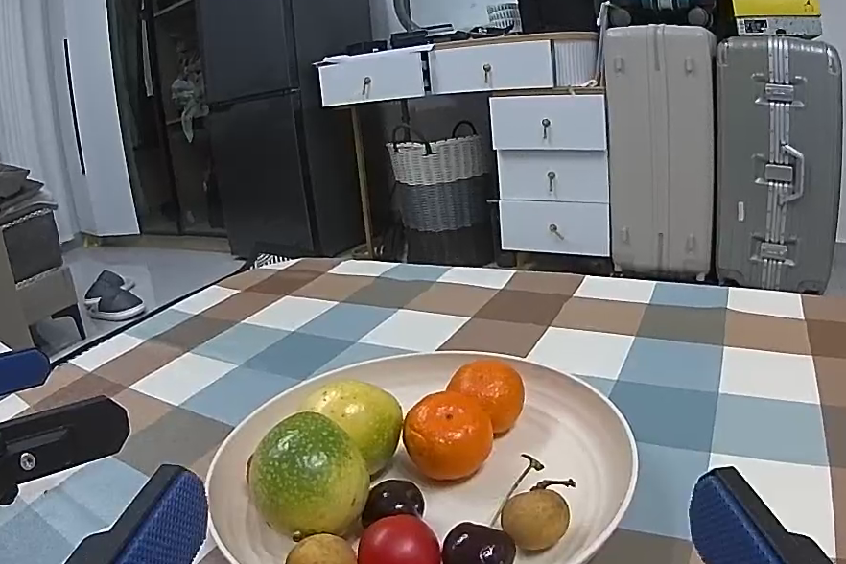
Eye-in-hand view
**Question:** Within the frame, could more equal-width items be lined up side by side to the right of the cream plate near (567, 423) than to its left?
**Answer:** no

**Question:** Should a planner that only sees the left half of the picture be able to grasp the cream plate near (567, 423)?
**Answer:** no

